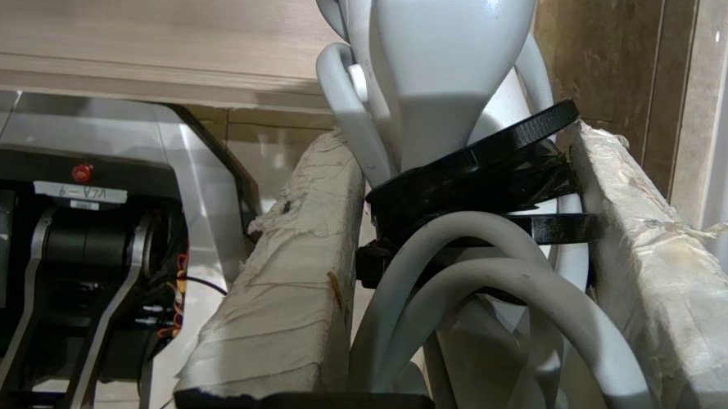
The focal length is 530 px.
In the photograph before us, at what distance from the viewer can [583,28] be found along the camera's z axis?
0.74 m

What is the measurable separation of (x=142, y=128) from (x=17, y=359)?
43.3 cm

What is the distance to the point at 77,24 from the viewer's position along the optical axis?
756 mm

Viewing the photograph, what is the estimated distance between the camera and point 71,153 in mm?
810

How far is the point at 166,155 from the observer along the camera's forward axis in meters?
0.81

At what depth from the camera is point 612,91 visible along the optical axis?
0.67m

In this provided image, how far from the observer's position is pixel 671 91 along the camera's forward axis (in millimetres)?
550

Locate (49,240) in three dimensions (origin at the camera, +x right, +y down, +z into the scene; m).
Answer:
(-0.495, 0.055, 0.905)

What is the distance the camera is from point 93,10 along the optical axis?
0.75 meters

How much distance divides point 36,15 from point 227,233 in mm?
400

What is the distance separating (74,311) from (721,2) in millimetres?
1016

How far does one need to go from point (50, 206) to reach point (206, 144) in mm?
277

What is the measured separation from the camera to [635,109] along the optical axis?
0.62 m

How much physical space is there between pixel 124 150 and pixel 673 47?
743 mm

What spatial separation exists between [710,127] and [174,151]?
2.332ft

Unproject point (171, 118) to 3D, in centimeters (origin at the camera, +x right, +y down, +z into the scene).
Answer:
(-27.7, -12.7, 80.4)

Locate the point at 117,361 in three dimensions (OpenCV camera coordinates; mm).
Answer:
(-453, 292, 1060)

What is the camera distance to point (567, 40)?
793 millimetres
